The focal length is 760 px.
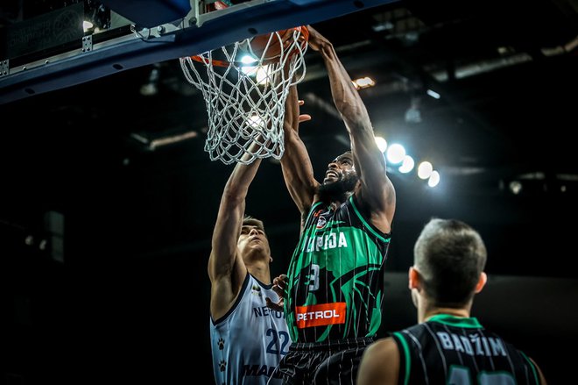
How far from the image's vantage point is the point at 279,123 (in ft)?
14.0

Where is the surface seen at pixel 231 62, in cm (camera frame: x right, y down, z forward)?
(-29, -66, 388)

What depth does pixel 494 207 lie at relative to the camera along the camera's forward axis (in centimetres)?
936

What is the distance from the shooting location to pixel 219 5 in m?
3.45

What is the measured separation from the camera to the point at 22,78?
3850 millimetres

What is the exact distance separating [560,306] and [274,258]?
139 inches

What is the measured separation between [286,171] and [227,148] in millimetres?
623

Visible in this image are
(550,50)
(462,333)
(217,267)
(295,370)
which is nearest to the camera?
(462,333)

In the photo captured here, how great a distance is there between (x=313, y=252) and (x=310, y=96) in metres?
5.56

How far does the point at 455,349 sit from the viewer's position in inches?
93.3

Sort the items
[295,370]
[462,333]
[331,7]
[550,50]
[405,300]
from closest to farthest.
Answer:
[462,333] < [331,7] < [295,370] < [550,50] < [405,300]

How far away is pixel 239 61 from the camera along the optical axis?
4.06 metres

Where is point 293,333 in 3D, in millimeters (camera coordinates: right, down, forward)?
(24, 710, 3838)

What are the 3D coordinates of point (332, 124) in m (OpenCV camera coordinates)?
(0.52, -0.81, 9.08)

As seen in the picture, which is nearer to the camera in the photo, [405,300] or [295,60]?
[295,60]

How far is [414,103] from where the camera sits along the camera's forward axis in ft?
27.0

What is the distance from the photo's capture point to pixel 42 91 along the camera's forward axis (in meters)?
3.91

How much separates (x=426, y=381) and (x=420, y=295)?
0.99 ft

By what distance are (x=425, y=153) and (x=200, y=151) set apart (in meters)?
2.86

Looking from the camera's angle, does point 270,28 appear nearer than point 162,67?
Yes

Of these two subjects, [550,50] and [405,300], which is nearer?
[550,50]

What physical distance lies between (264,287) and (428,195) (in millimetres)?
4917

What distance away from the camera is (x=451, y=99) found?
330 inches
